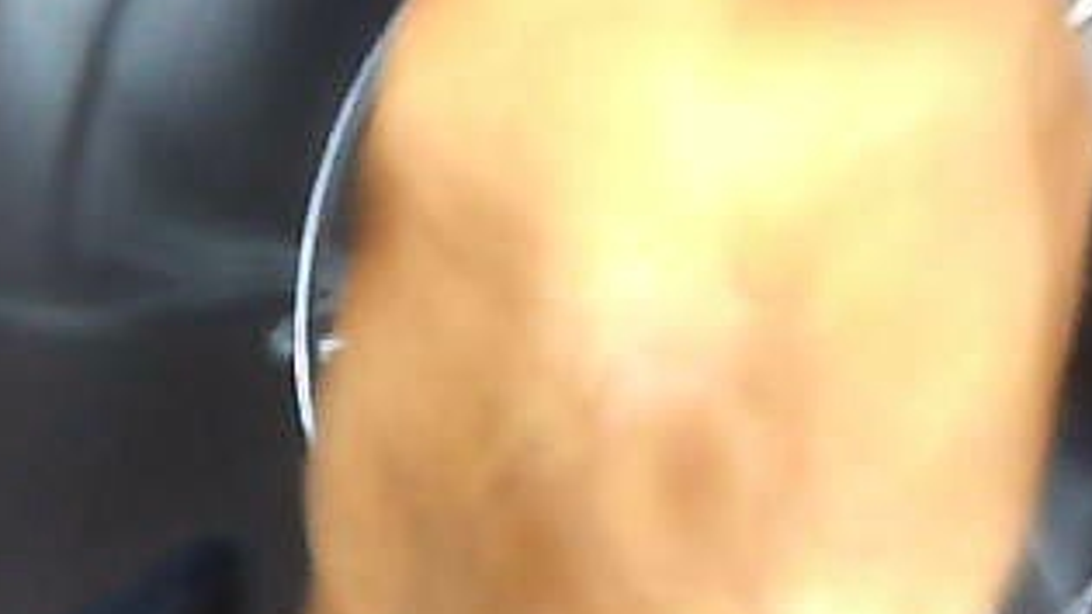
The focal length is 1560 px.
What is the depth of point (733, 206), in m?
0.10
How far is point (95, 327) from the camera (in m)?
0.13
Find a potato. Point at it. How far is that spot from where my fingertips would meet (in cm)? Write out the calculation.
Where the fingertips would meet: at (678, 585), depth ≈ 12.3 cm
Potato: at (688, 411), depth ≈ 9.6 cm
Ahead = object depth - fingertip depth = 9.6 - 12.3 = -2.7 cm
Right of the fingertips ≈ 0.0 cm
Down from the fingertips ≈ -1.7 cm
Distance = sqrt(ahead^2 + right^2 + down^2) = sqrt((-2.7)^2 + 0.0^2 + (-1.7)^2) = 3.2 cm
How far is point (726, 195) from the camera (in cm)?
9.5
